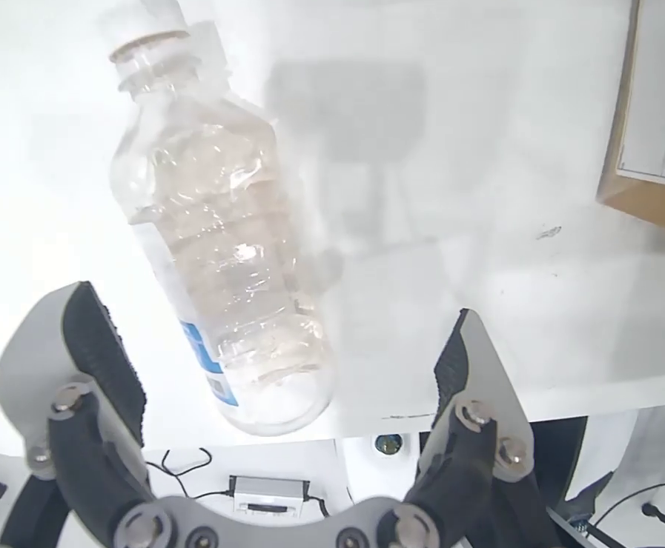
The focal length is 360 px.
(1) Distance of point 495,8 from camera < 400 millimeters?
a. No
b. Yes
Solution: b. Yes
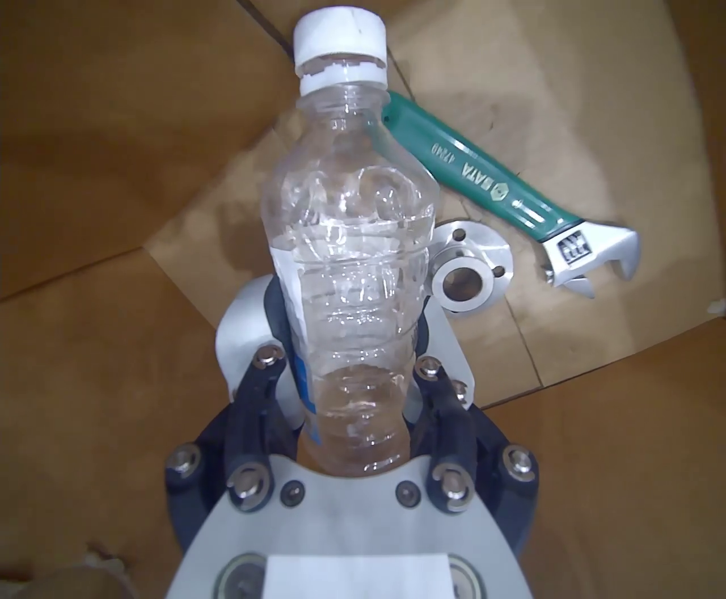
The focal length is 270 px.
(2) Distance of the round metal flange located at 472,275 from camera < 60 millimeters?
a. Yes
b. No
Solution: b. No
